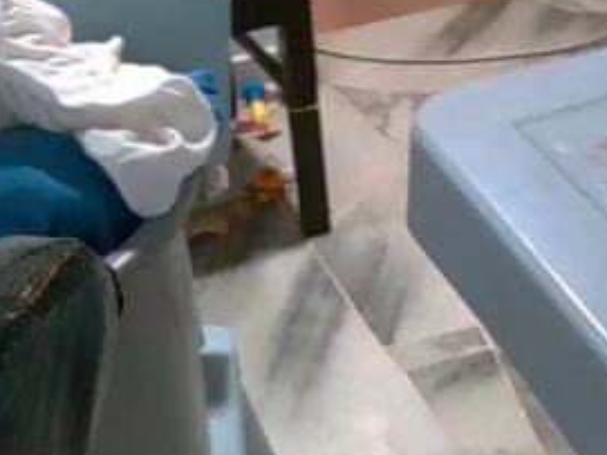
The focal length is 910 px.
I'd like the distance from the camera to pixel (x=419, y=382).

The camera is 120.2 centimetres from pixel (x=419, y=382).

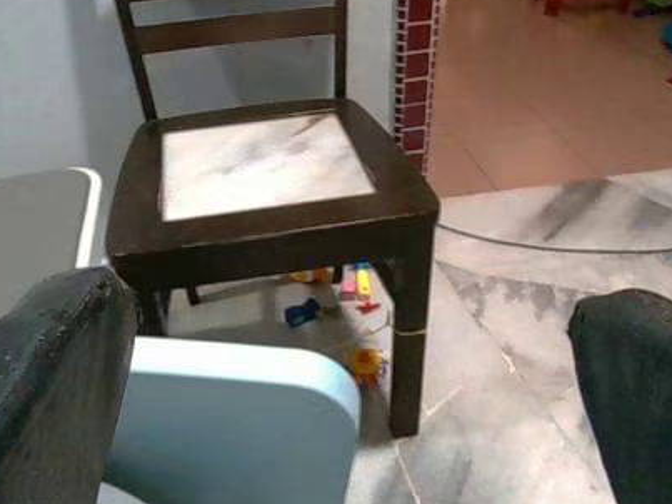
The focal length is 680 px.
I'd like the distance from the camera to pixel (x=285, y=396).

The camera is 35.1 centimetres from pixel (x=285, y=396).

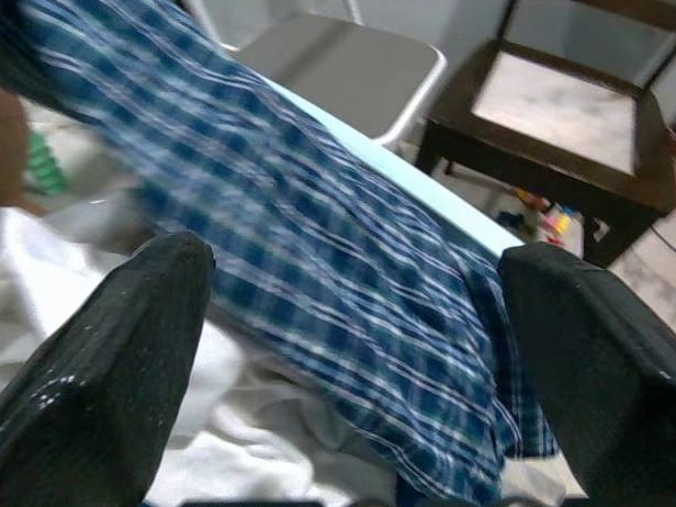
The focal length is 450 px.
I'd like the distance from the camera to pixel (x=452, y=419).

The camera is 20.0 centimetres from pixel (x=452, y=419).

